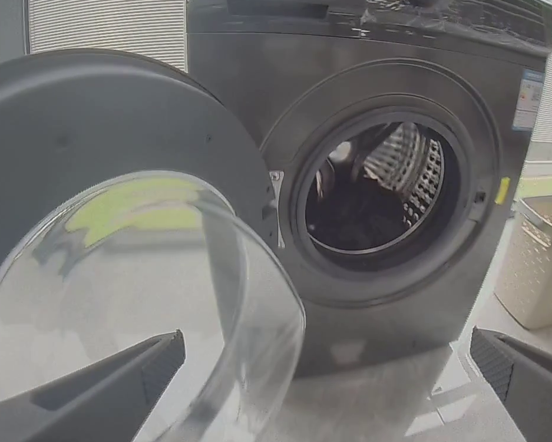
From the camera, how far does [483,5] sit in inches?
11.96

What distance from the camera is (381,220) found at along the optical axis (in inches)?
24.70

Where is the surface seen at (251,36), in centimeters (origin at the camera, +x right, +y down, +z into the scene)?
(-3.4, -21.4, 32.0)

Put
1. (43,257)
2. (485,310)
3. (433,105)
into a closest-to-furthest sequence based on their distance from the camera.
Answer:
(43,257), (433,105), (485,310)

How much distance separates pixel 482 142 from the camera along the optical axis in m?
0.426

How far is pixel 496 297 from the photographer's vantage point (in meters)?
0.847

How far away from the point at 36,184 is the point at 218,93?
10.06 inches

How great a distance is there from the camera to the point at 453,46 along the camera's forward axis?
1.100 ft

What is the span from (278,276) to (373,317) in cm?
39.8

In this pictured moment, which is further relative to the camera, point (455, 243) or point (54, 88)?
point (455, 243)

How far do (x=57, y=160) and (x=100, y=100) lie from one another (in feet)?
0.143

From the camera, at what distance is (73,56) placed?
0.501ft

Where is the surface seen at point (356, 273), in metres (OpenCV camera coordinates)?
(0.143, 0.097, 0.543)

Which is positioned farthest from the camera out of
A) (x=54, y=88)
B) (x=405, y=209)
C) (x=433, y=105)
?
(x=405, y=209)

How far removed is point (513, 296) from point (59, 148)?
106.9cm

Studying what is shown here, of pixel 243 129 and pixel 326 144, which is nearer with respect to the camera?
pixel 243 129

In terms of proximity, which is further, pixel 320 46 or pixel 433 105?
pixel 433 105

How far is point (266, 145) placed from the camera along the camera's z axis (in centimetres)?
39.9

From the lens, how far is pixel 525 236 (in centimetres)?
68.9

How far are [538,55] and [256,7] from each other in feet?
1.508

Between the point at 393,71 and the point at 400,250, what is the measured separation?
35.5cm

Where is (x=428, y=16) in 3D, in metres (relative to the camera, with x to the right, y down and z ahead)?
(0.192, -0.262, 0.309)

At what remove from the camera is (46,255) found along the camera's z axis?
0.165m
